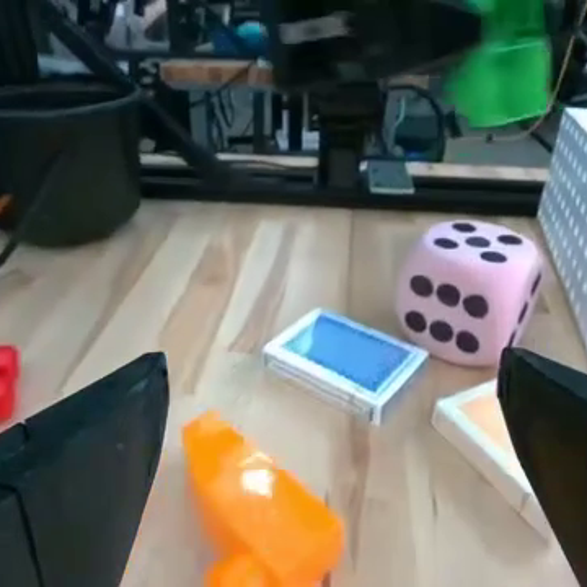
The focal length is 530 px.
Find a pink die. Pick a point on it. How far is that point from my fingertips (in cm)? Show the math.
Where the fingertips would meet: at (346, 381), depth: about 10.9 cm
Pink die: at (470, 276), depth: about 33.6 cm
Ahead = object depth - fingertip depth = 33.6 - 10.9 = 22.7 cm
Right of the fingertips: about 10.0 cm
Down from the fingertips: about -2.7 cm
Straight-line distance = sqrt(ahead^2 + right^2 + down^2) = sqrt(22.7^2 + 10.0^2 + (-2.7)^2) = 25.0 cm
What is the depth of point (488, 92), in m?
0.239
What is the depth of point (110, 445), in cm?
7.9
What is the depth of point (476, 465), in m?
0.290
